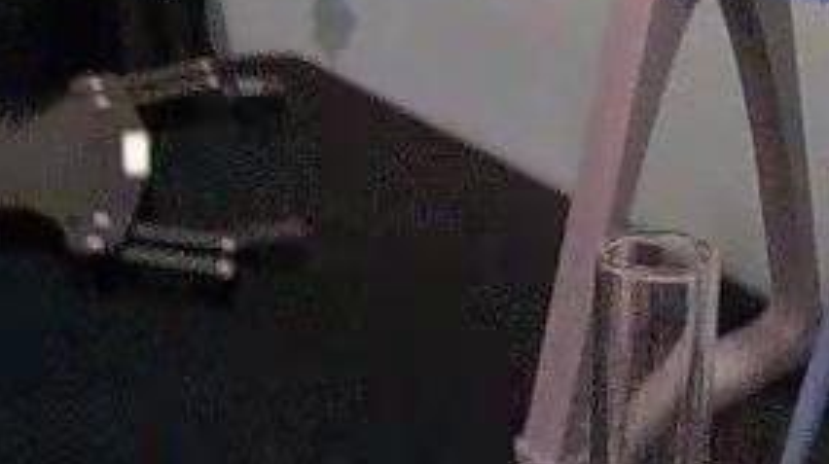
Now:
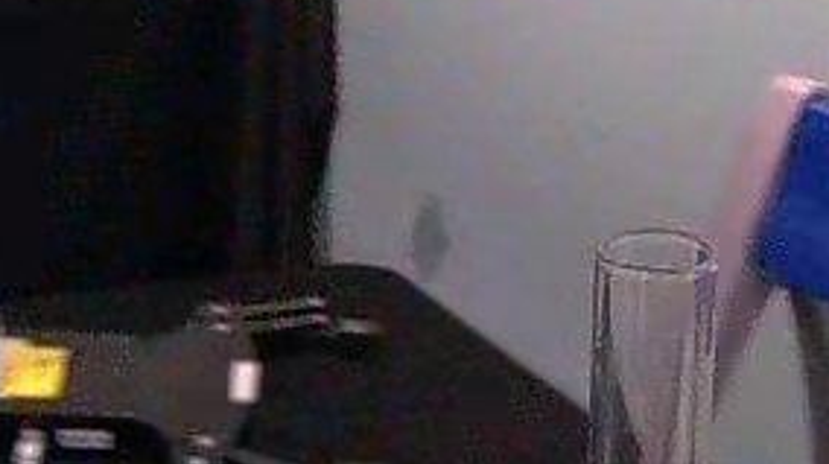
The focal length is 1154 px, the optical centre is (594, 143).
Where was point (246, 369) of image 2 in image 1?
[136, 140]
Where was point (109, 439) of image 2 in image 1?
out of view
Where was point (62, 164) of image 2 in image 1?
out of view
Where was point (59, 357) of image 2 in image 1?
out of view
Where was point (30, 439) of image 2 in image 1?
out of view
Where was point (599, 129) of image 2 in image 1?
out of view
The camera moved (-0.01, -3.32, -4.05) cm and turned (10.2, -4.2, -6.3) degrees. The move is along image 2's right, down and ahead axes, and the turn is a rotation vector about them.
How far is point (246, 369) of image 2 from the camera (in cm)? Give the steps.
In image 1: (136, 140)
Lens distortion: small
With the camera's turn undone = (136, 140) rotated by (-10.2, 4.2, 6.3) degrees = (219, 299)
Disparity in y = 299 − 369 = -70 px
Pixels from centre = 299 − 143 = 156 px
Depth = (focal length × move down − pixels from centre × move ahead) / disparity = (1154 × (-3.32) − 156 × (-4.05)) / (-70) = (-3831.28 − (-631.8)) / (-70) = -3199.48 / (-70) = 45.7 cm
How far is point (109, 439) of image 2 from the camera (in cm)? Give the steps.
In image 1: out of view, so can't triangulate
Depth ≈ 42.5 cm
